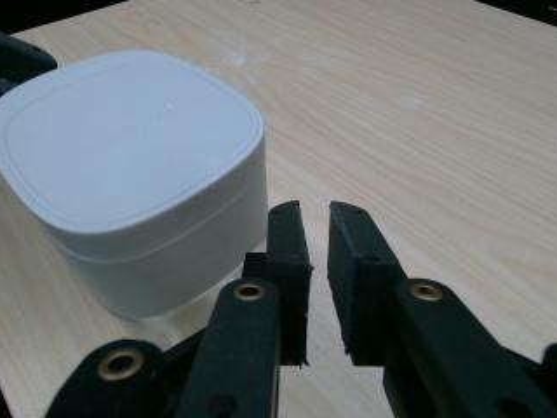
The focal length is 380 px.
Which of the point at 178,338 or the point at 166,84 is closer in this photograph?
the point at 166,84

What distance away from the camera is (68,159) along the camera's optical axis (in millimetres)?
109

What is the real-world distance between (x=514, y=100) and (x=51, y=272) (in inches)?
15.02

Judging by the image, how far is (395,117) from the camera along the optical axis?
1.022 feet

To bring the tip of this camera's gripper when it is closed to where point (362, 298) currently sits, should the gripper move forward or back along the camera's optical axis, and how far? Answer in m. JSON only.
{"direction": "back", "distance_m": 0.035}

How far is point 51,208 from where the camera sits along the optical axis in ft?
0.32

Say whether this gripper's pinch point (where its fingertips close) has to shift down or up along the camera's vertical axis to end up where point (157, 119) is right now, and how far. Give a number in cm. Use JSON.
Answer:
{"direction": "up", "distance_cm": 3.7}

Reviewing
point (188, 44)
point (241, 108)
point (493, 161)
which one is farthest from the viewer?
point (188, 44)

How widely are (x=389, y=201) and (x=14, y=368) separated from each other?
228mm

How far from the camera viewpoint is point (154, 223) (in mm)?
99

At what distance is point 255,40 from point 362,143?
0.619 feet

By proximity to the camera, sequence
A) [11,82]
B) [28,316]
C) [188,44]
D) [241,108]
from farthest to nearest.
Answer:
[188,44], [28,316], [11,82], [241,108]

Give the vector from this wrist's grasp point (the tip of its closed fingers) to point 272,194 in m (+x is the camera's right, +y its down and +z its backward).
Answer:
(-0.014, -0.018, -0.143)

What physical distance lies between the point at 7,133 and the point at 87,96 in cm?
2.7

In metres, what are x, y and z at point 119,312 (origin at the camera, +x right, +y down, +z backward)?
(-0.054, 0.035, -0.129)

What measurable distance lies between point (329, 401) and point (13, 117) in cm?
16.9

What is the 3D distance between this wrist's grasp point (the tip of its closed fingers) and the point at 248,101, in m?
0.05

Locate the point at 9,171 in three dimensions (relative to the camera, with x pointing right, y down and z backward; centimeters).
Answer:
(-7.6, -1.1, -10.7)

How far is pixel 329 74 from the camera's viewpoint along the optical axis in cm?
35.5

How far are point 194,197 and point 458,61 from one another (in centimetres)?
36.8

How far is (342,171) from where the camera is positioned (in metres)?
0.27

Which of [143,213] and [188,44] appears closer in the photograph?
[143,213]

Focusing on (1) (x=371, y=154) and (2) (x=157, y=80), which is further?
(1) (x=371, y=154)

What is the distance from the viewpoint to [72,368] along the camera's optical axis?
0.18 m

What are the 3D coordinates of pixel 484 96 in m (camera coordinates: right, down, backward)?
(0.184, -0.100, -0.333)

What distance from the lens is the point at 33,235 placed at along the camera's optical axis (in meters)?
0.23

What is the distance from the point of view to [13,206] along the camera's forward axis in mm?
247
